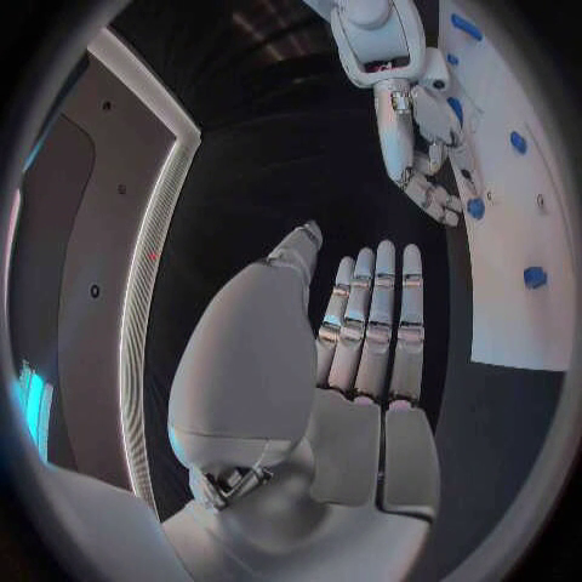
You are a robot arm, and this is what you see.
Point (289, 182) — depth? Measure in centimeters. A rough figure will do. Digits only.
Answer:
68
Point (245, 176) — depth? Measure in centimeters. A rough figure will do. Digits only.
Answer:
78
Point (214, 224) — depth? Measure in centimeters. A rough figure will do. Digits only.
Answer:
79
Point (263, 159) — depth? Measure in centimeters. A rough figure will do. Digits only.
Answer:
77
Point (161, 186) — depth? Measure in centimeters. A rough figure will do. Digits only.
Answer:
97
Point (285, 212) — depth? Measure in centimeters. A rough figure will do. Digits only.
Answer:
67
